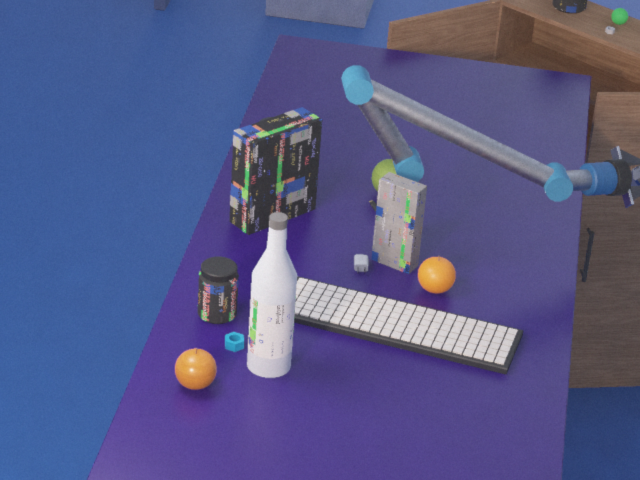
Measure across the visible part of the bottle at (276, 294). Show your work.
Actual span ≈ 7.4 cm
Edges: (251, 293), (295, 296)
Span in pixels = √((295 − 251)² + (296 − 293)²) = 44 px
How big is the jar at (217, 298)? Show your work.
Actual span ≈ 11.8 cm
Edges: (216, 323), (219, 257)
Span in pixels = √((219 − 216)² + (323 − 257)²) = 66 px
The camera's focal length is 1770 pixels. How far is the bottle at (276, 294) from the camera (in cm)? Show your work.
Distance = focal length × actual span / span in pixels = 1770 × 7.4 / 44 = 297.7 cm
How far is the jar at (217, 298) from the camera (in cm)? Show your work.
Distance = focal length × actual span / span in pixels = 1770 × 11.8 / 66 = 316.5 cm
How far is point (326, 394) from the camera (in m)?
3.01
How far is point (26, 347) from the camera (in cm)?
433.9
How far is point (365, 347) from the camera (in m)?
3.13
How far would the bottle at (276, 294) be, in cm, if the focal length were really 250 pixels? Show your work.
Distance = focal length × actual span / span in pixels = 250 × 7.4 / 44 = 42.0 cm
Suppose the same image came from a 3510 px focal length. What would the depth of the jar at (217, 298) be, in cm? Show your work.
Distance = focal length × actual span / span in pixels = 3510 × 11.8 / 66 = 627.5 cm
